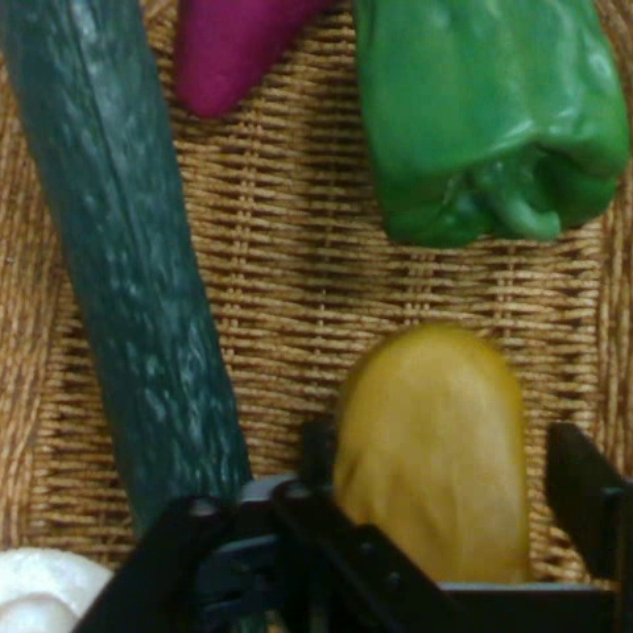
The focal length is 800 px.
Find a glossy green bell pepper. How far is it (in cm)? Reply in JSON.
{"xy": [483, 119], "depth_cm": 18.6}
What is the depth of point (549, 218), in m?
0.207
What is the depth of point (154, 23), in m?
0.274
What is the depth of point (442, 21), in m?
0.191
